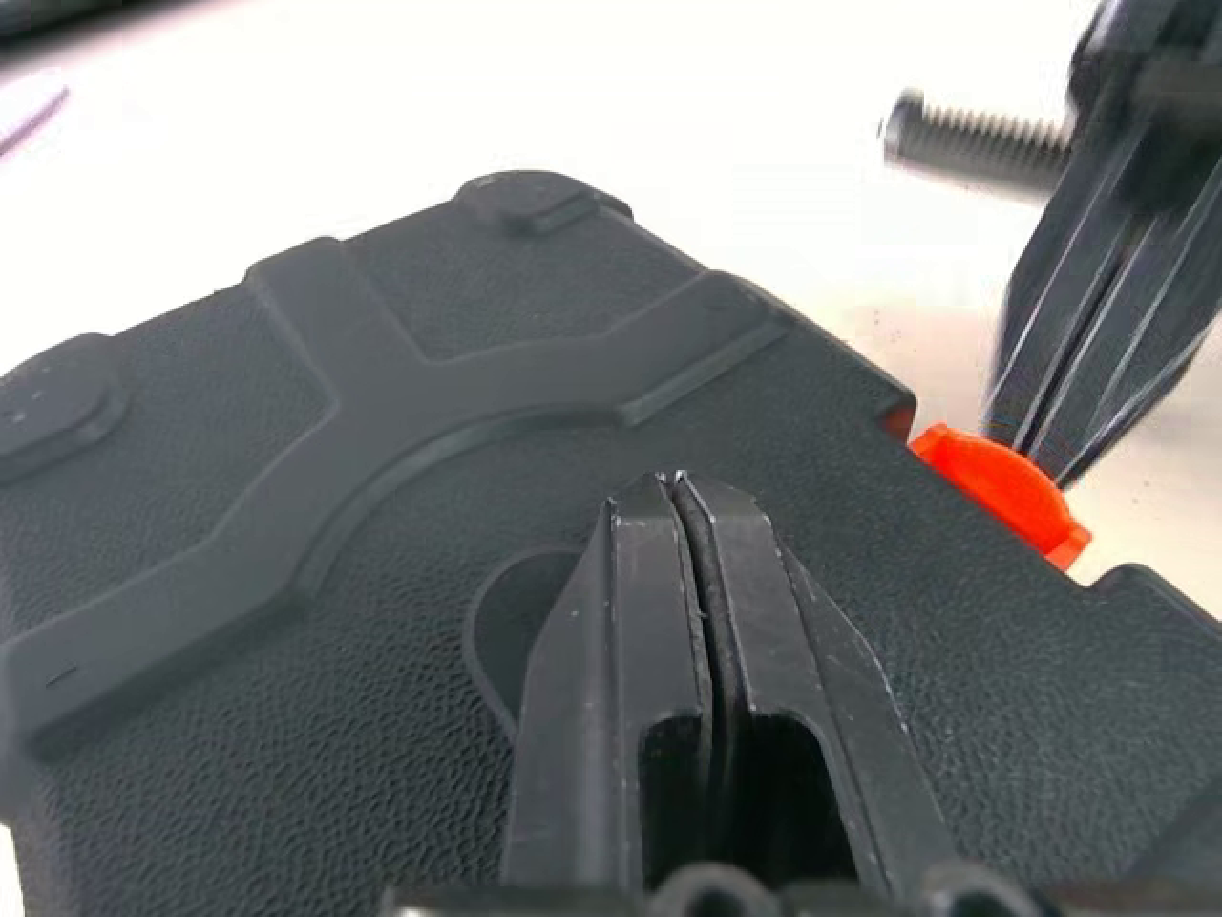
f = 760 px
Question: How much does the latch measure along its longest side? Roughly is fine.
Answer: 0.03 m.

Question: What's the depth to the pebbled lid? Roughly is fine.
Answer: 0.10 m.

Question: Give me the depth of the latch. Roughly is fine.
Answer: 0.11 m.

